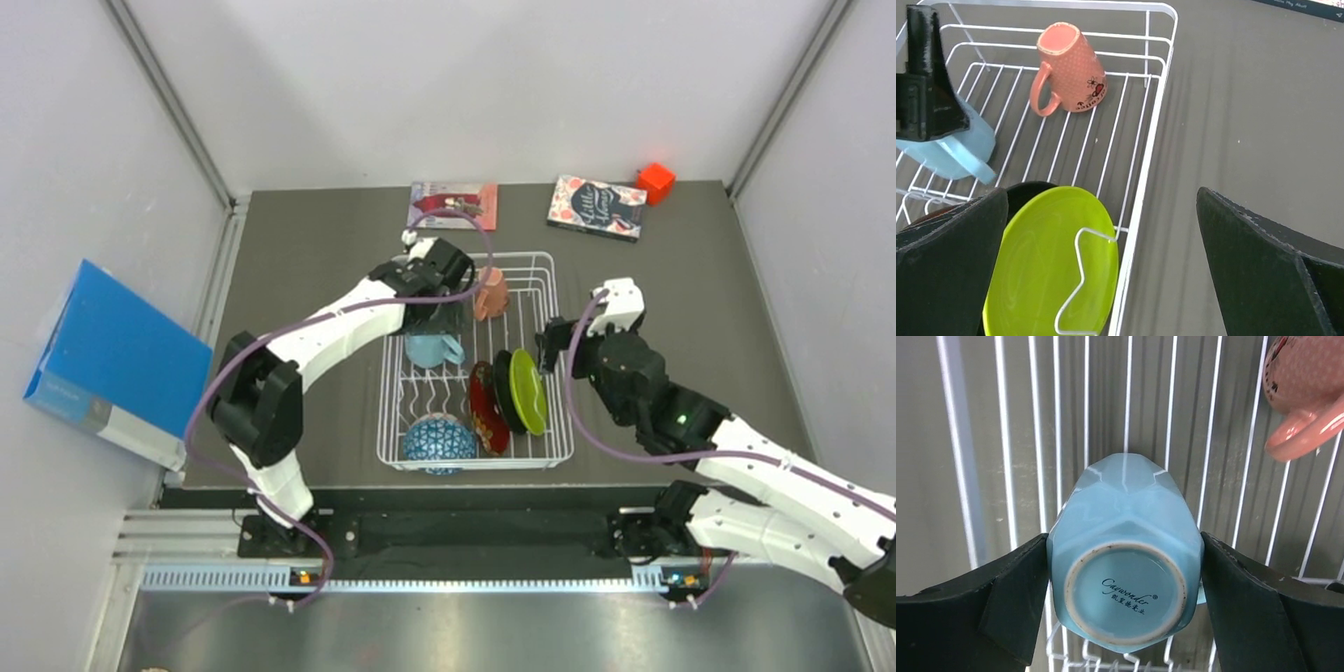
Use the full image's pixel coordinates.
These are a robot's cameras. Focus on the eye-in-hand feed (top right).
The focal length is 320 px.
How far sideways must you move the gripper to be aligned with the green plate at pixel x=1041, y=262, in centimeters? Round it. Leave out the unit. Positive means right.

-5

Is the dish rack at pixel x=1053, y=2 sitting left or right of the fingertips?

left

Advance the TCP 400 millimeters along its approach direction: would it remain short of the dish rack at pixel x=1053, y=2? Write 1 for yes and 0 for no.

0

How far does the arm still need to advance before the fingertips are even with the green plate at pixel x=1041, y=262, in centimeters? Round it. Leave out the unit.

1

